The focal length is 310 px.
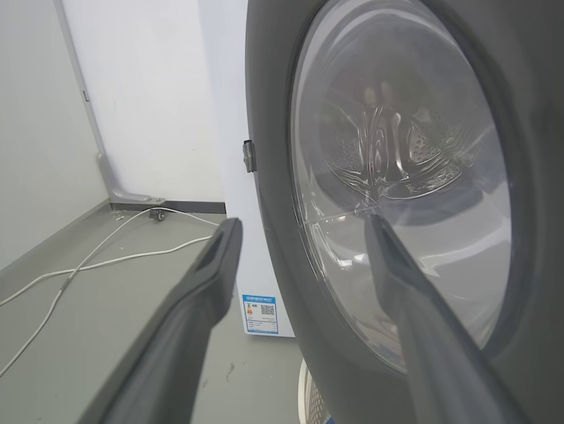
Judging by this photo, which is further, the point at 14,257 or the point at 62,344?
the point at 14,257

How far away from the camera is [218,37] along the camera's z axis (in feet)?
1.38

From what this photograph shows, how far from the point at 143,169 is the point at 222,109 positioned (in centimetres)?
91.4

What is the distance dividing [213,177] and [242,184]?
2.376 feet

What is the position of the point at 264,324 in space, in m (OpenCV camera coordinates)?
(-0.037, 0.245, 0.687)

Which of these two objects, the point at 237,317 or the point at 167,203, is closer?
the point at 237,317

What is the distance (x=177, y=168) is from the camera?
48.65 inches

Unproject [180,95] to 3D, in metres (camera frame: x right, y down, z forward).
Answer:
(-0.343, -0.397, 1.084)

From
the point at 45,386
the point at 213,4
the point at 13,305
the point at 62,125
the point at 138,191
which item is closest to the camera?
the point at 213,4

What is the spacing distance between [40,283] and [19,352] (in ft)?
0.89

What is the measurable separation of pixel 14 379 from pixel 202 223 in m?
0.68

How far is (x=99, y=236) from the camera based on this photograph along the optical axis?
1203mm

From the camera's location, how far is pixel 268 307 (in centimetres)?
65.9

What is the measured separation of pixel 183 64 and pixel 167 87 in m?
0.10

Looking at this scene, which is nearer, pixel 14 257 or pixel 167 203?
pixel 14 257

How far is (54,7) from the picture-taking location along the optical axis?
98.6cm

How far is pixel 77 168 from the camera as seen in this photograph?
1155 millimetres

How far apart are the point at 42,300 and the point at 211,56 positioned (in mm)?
885

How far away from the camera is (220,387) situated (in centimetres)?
64.5

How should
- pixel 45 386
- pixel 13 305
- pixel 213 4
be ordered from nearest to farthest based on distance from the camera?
pixel 213 4
pixel 45 386
pixel 13 305

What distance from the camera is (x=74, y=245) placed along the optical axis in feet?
3.80

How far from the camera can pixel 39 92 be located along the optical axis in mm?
980

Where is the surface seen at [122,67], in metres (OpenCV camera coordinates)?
(-0.536, -0.486, 1.078)
